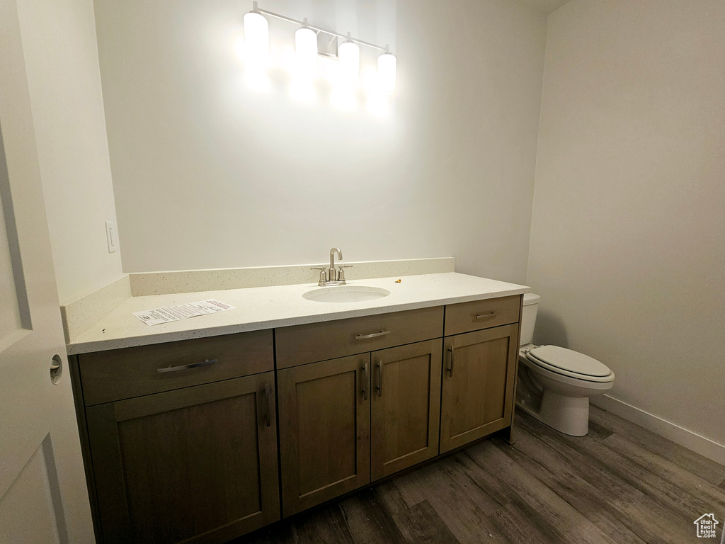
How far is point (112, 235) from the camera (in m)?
1.250
